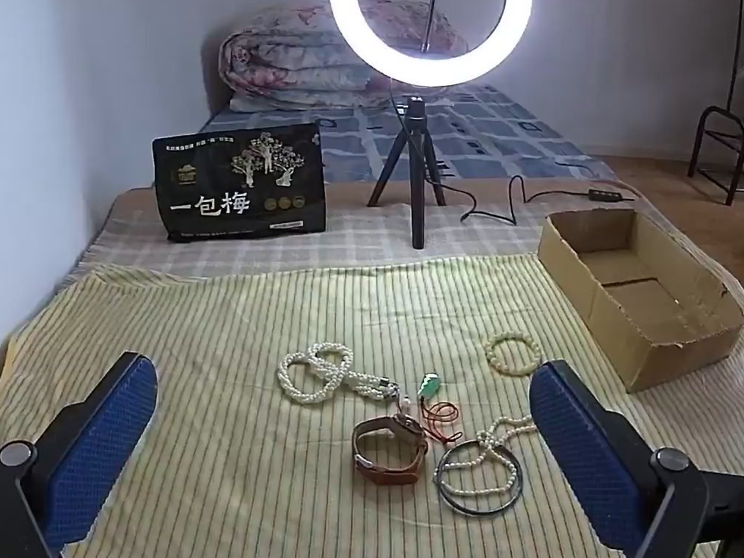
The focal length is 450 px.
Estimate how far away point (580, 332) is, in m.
0.435
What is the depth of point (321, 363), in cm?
41.8
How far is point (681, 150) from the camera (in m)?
1.873
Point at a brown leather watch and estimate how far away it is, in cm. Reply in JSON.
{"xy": [400, 426], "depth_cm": 33.4}
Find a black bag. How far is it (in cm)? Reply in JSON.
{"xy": [236, 180], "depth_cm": 61.0}
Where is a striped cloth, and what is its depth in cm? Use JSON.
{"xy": [241, 525], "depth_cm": 27.3}
